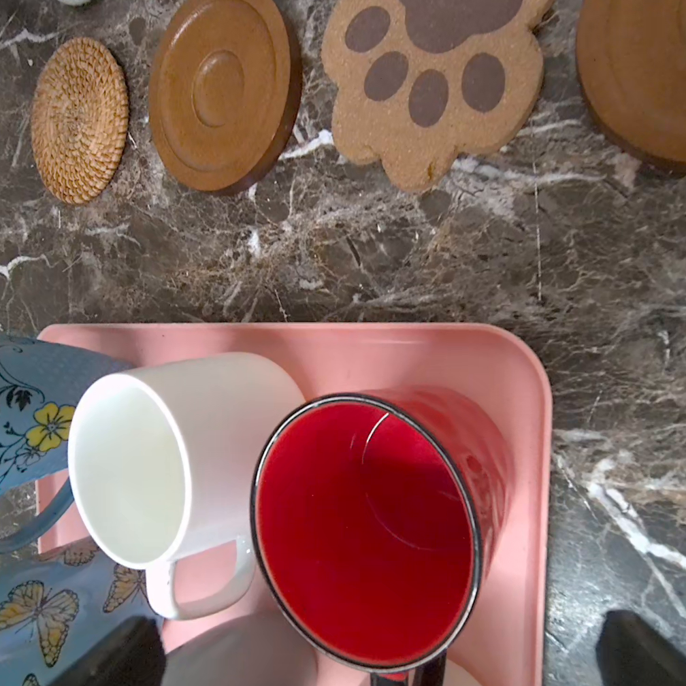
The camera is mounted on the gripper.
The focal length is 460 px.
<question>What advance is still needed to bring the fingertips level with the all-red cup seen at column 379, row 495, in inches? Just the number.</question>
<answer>4.9</answer>
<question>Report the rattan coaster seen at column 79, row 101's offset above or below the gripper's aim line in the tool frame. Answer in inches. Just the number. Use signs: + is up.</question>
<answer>+4.2</answer>
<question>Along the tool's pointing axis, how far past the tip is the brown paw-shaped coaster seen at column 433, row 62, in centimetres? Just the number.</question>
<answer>19.5</answer>
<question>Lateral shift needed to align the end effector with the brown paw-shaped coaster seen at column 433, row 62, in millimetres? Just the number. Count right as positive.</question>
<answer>+28</answer>
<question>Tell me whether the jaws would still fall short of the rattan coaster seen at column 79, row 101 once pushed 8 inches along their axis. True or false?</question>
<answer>True</answer>
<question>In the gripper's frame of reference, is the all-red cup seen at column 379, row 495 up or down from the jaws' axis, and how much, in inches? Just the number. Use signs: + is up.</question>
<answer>-2.7</answer>
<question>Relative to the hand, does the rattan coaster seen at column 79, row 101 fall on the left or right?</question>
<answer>left</answer>
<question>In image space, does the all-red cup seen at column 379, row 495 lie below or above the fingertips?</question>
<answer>Above</answer>
